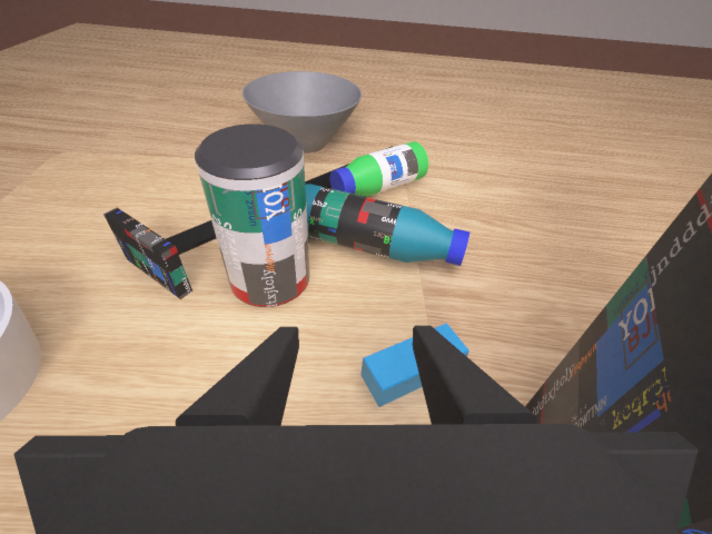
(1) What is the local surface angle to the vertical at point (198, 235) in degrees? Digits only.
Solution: 89
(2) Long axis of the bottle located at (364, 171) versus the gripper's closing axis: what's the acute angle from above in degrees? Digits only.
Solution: 33
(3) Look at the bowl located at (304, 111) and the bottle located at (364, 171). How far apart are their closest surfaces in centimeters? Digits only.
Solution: 5
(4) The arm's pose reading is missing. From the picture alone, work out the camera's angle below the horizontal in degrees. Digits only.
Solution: 45
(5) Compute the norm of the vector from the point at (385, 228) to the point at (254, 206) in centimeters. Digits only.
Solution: 12
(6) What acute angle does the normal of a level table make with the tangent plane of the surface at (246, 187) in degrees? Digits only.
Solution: 0
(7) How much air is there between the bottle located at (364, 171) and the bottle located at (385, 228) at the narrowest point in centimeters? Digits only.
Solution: 2
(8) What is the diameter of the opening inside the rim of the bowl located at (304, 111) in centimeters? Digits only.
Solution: 14
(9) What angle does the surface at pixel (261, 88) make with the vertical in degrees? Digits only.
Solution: 29
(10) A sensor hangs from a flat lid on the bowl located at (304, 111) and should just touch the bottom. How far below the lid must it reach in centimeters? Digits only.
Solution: 6
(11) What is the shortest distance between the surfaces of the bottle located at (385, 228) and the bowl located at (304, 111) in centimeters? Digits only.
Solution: 9
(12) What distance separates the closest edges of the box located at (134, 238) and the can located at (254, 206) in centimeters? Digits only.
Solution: 3
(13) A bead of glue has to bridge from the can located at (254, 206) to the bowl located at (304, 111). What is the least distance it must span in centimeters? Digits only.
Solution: 14
